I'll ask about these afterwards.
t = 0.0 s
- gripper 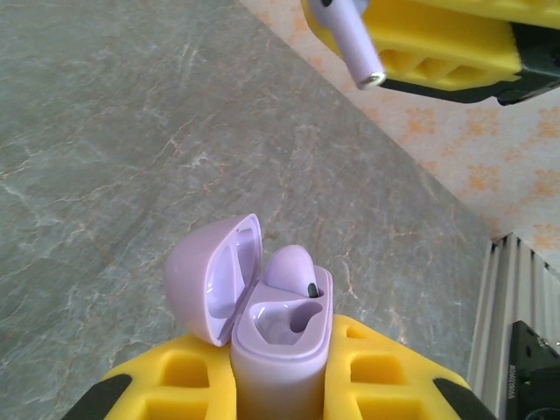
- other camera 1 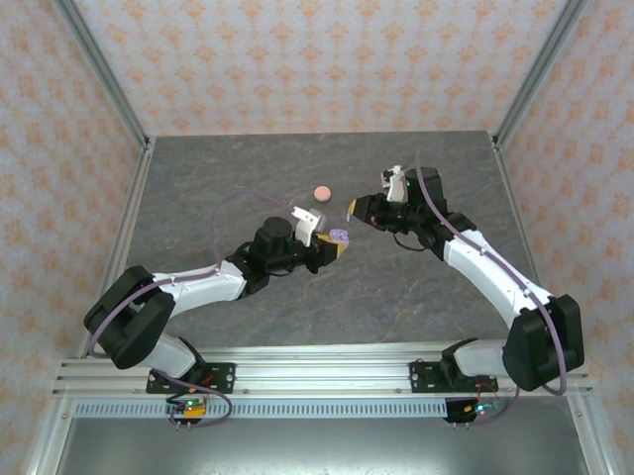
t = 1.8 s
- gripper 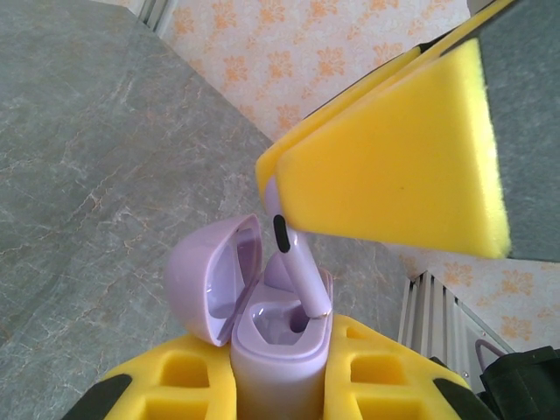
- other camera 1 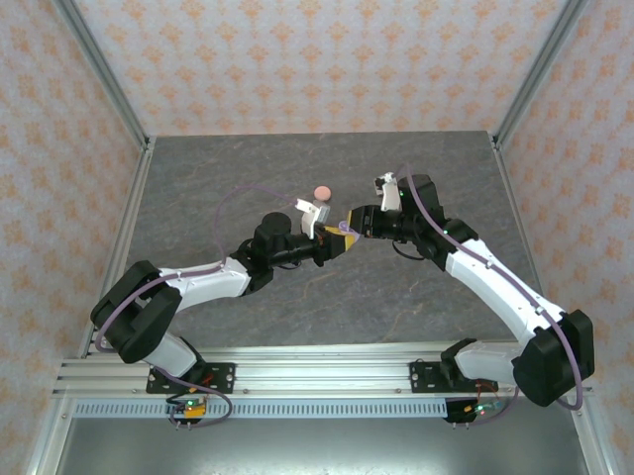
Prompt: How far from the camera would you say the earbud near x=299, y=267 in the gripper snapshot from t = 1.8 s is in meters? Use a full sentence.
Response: The earbud near x=299, y=267 in the gripper snapshot from t = 1.8 s is at a depth of 0.072 m.

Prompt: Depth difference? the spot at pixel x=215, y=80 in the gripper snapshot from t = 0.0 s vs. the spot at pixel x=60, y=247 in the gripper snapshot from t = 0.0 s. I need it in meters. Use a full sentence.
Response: How much farther the spot at pixel x=215, y=80 in the gripper snapshot from t = 0.0 s is than the spot at pixel x=60, y=247 in the gripper snapshot from t = 0.0 s from the camera: 0.204 m.

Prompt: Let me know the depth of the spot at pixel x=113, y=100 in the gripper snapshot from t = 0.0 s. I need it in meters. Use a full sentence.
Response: The spot at pixel x=113, y=100 in the gripper snapshot from t = 0.0 s appears at a camera distance of 0.323 m.

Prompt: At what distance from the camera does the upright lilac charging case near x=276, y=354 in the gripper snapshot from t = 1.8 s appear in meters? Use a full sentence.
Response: The upright lilac charging case near x=276, y=354 in the gripper snapshot from t = 1.8 s lies at roughly 0.063 m from the camera.

